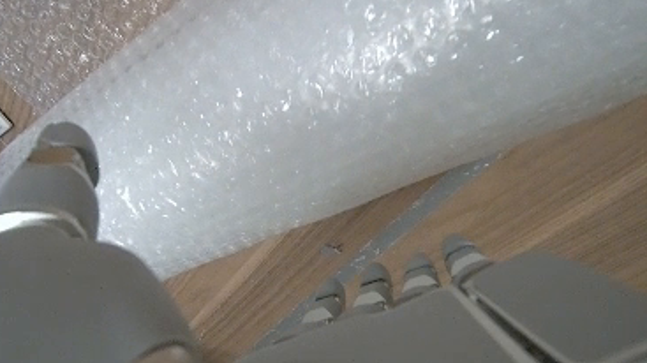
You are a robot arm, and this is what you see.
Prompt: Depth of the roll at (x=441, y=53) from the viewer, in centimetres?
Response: about 15.4 cm

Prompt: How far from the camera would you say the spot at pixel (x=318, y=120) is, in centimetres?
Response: about 17.3 cm

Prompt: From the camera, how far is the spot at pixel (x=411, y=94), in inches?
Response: about 6.4 in

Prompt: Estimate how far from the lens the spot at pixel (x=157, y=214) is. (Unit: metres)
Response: about 0.206 m

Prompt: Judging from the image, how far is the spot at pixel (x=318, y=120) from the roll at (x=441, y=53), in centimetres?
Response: about 5.3 cm

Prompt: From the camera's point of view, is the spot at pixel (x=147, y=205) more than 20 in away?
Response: no

